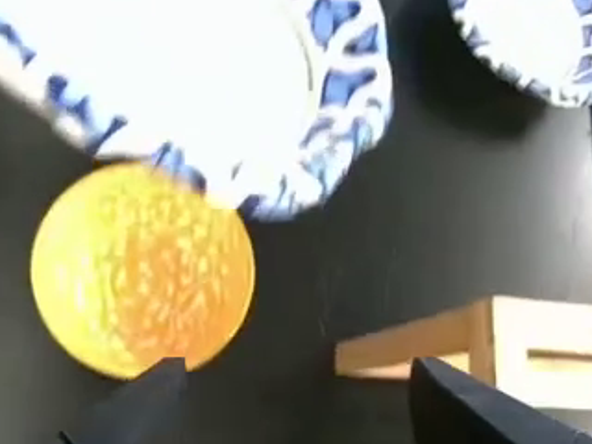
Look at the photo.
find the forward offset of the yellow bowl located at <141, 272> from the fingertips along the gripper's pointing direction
25.8 cm forward.
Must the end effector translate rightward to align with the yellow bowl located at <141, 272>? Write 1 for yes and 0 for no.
0
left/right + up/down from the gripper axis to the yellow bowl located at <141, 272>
8.4 cm left, 6.6 cm down.
